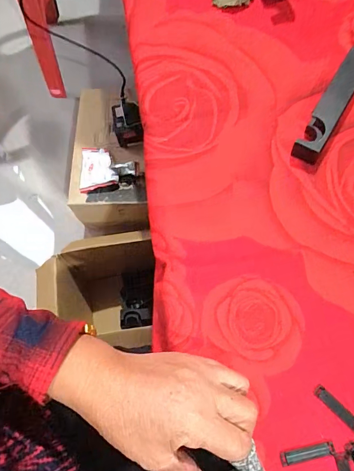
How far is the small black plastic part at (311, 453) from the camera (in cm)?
29.7
